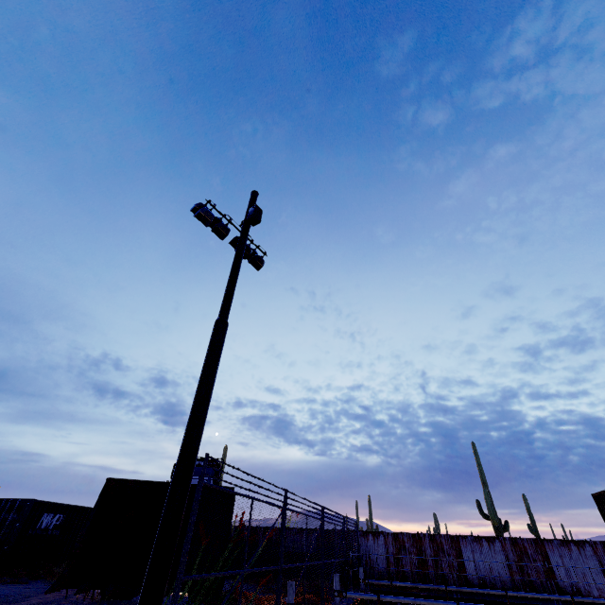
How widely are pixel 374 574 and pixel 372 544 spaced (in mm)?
1262

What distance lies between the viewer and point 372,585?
1560 centimetres

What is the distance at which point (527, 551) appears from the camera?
15500 millimetres

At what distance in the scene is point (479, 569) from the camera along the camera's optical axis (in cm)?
1560

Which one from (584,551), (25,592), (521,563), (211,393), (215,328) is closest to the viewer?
(211,393)

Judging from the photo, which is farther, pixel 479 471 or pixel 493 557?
pixel 479 471

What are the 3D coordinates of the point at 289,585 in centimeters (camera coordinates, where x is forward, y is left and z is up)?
(199, 8, -186)

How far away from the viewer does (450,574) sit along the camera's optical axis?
563 inches

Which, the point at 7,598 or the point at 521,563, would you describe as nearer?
the point at 7,598

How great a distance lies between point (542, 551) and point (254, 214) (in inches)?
843

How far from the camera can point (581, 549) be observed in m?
15.0

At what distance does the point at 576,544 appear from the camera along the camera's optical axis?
15148 millimetres

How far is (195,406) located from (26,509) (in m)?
13.8

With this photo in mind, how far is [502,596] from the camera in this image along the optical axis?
14.5m

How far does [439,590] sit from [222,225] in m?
20.5

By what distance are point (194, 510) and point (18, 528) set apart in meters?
14.6

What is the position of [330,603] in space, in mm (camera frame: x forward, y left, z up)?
(10703, -987, -10653)

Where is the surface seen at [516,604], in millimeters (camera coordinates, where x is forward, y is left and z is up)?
(12961, -9174, -12941)

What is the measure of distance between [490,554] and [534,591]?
6.60 ft

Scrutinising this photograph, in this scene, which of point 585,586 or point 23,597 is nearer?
point 23,597

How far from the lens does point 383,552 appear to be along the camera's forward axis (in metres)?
17.1

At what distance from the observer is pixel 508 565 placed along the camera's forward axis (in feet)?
50.5

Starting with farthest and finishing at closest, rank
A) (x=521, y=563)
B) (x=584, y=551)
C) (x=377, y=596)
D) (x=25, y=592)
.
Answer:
(x=584, y=551) > (x=521, y=563) > (x=25, y=592) > (x=377, y=596)
